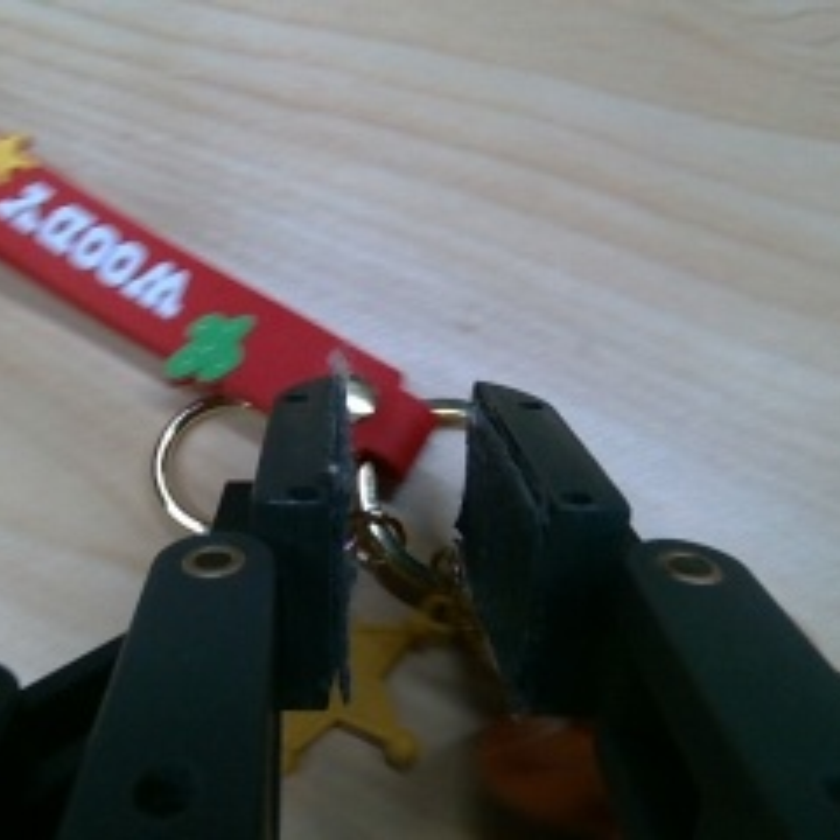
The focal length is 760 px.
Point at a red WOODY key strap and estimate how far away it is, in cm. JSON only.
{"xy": [236, 344], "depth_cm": 11.6}
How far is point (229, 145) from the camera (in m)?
0.135
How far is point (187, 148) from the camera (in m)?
0.134
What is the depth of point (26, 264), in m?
0.117
